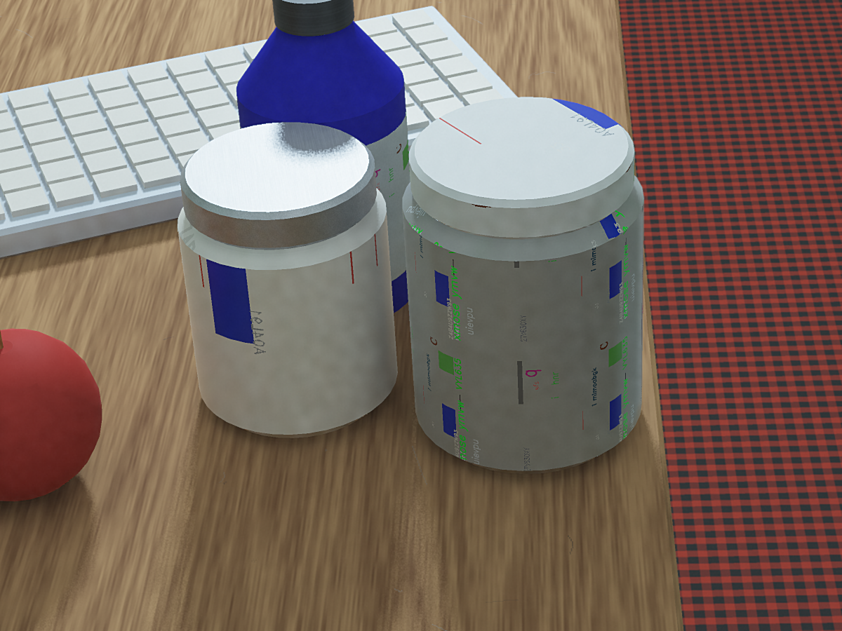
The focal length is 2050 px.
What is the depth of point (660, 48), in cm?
272.7
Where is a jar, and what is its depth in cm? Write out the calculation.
Position in the image: (525, 283)
Opposite edges: (523, 97), (523, 473)
Span in the image = 473 − 97 = 376 px
True span ≈ 13.1 cm
Depth = focal length × true span ÷ span in the image = 2050 × 13.1 ÷ 376 = 71.4 cm
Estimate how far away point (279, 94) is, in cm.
75.7
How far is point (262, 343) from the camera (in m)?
0.716
